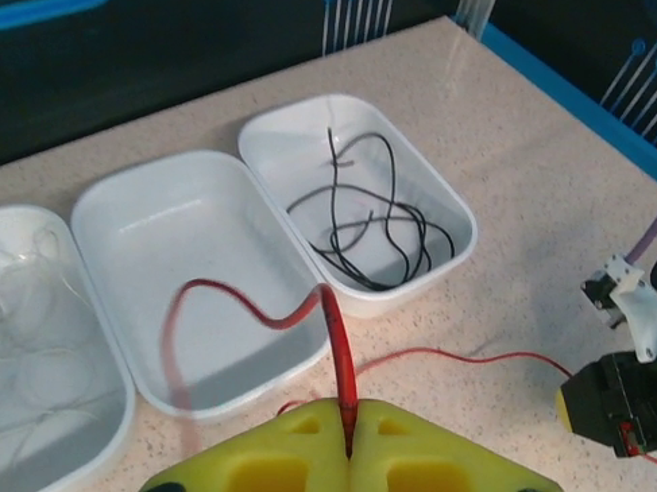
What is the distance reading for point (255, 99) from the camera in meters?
0.658

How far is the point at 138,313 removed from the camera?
47.3 cm

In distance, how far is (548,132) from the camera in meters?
0.678

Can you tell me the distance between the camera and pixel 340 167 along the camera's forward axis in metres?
0.598

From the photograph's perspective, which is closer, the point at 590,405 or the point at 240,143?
the point at 590,405

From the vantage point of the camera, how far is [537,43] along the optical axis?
78.1cm

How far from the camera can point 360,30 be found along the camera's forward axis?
738 millimetres

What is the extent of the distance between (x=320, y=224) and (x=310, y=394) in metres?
0.180

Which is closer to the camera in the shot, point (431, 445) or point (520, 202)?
point (431, 445)

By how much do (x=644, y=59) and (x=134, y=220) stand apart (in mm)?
653

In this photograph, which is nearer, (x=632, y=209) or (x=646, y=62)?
(x=632, y=209)

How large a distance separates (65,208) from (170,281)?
144mm

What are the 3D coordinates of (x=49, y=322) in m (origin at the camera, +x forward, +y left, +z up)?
(0.460, 0.242, -0.067)

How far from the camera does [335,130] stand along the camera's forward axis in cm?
60.6

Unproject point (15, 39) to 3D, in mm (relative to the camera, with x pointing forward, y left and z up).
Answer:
(482, 287, 190)

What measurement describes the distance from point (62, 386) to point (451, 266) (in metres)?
0.339

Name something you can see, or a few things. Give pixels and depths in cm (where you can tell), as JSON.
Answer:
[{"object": "black cable", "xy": [377, 239]}, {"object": "red cable", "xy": [337, 347]}, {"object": "white trays", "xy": [201, 360], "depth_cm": 45.5}]

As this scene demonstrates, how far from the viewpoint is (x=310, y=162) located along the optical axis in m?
0.599
